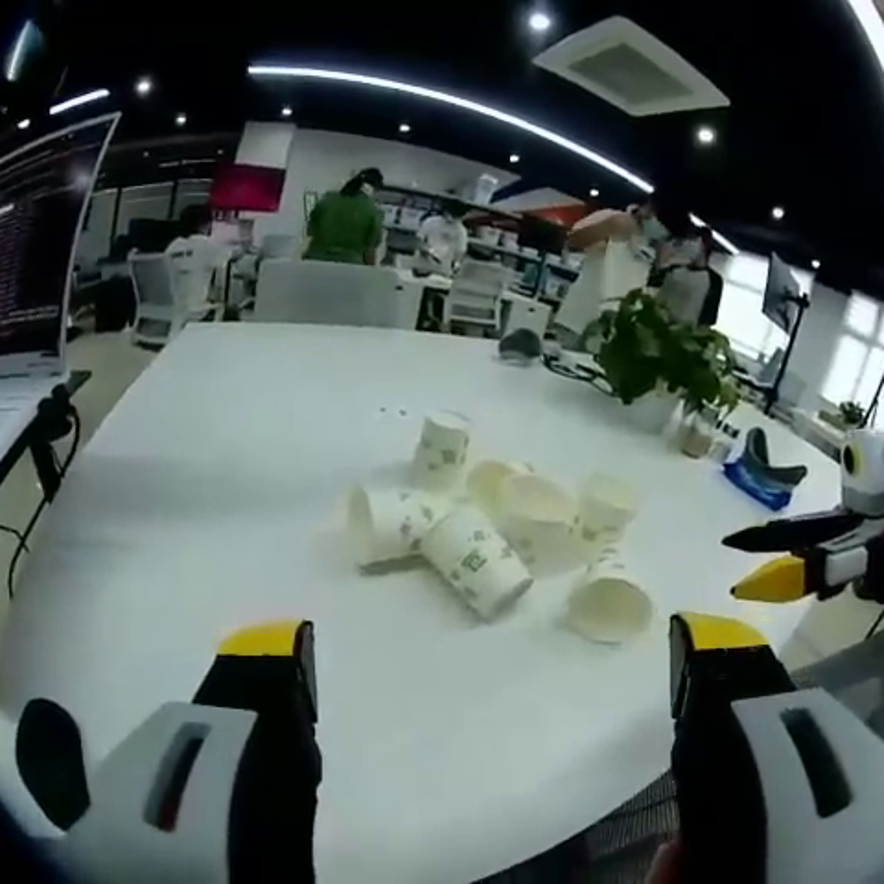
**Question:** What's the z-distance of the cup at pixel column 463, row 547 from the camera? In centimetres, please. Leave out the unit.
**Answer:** 32.1

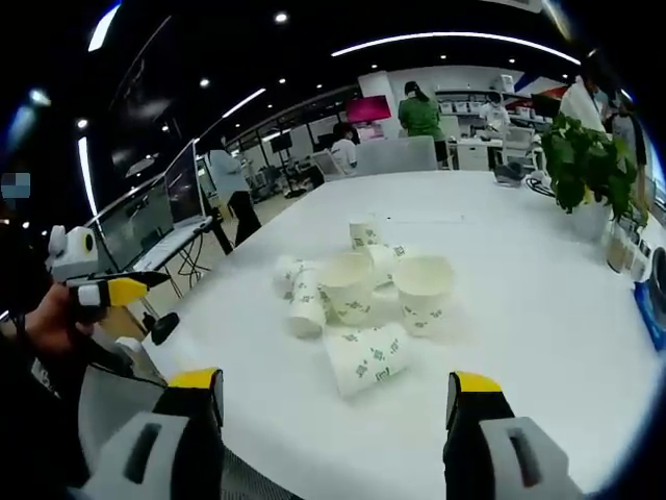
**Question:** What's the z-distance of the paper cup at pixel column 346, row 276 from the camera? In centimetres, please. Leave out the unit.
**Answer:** 26.6

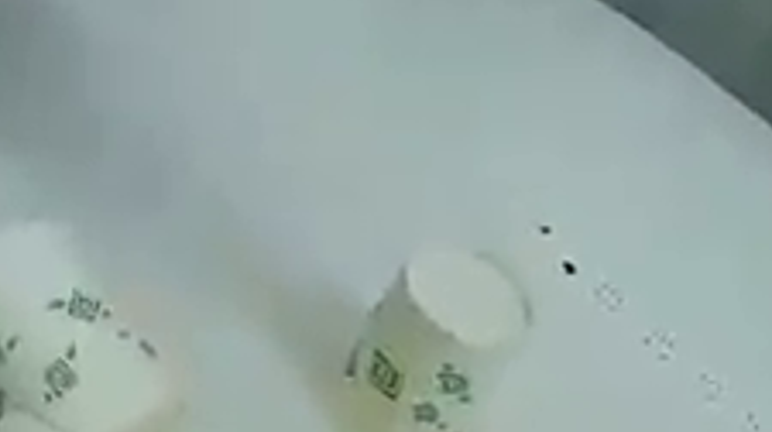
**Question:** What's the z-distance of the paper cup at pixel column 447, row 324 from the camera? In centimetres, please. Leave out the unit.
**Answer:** 25.7

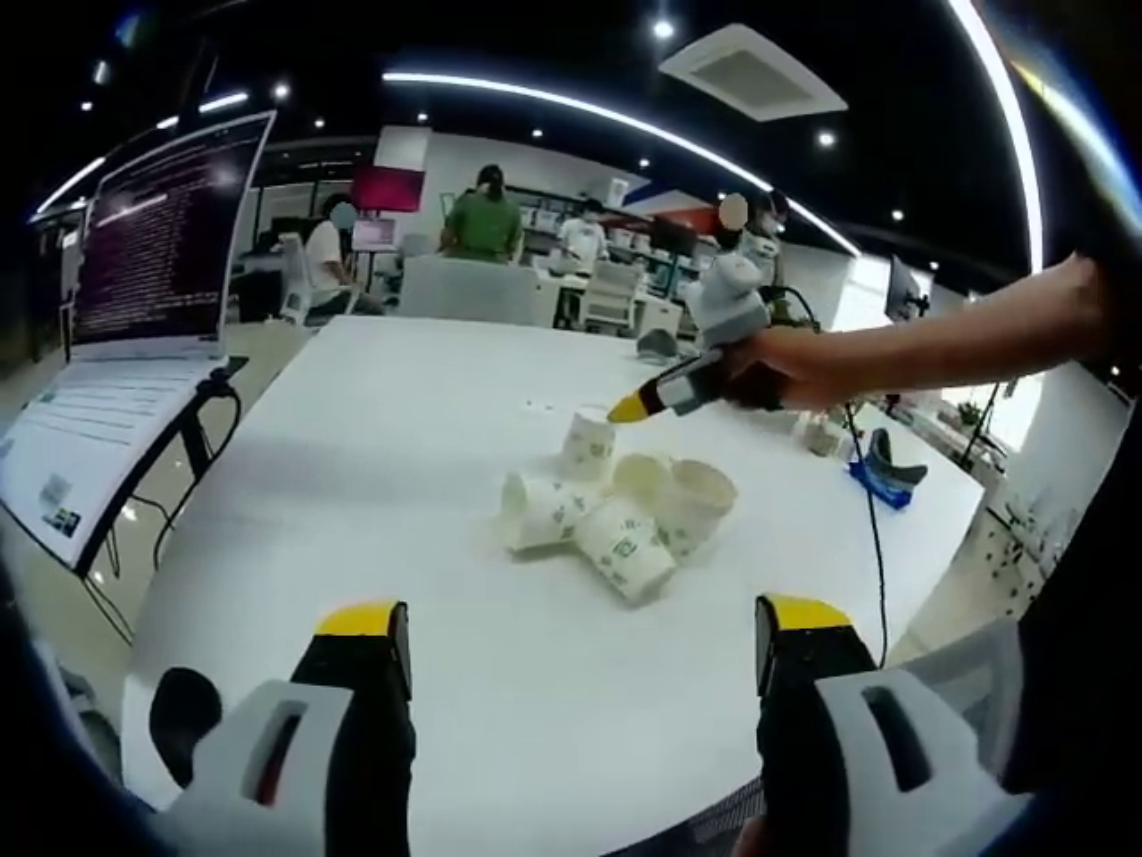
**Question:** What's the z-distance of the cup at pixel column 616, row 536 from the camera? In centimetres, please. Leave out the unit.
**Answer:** 32.7

